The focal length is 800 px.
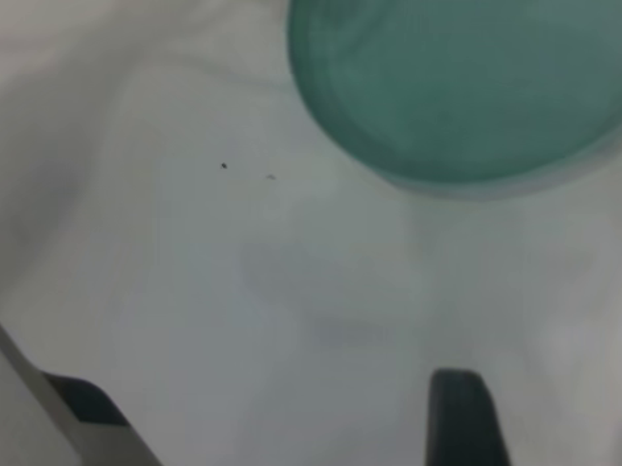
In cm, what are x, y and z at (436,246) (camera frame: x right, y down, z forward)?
(5.8, 0.6, 37.1)

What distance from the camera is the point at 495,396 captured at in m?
0.341

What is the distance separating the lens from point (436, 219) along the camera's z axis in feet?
1.228

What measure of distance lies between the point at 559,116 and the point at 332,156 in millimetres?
113

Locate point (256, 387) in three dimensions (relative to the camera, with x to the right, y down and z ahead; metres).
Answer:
(-0.026, 0.076, 0.393)

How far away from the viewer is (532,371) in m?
0.337

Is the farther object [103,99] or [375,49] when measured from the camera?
[103,99]

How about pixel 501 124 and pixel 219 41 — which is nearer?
pixel 501 124

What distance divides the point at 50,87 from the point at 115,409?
217 millimetres

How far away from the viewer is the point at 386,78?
1.325 feet

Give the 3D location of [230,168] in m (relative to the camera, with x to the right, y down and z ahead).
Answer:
(-0.044, -0.035, 0.437)

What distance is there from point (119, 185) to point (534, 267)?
0.802 ft

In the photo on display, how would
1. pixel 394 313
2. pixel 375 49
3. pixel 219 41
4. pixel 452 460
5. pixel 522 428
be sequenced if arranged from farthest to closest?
pixel 219 41
pixel 375 49
pixel 394 313
pixel 522 428
pixel 452 460

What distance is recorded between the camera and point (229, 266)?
16.53 inches

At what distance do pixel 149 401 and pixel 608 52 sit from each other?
278 mm

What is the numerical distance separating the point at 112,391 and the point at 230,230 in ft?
0.351

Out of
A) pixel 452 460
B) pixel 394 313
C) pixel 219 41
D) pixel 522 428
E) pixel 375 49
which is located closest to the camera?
pixel 452 460

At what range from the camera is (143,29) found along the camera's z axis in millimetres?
495

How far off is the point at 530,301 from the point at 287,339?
11.8cm

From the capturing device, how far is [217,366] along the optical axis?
0.407 m

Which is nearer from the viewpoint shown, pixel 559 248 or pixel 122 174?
pixel 559 248

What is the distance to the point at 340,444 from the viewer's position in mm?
366

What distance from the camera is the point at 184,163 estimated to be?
0.452m
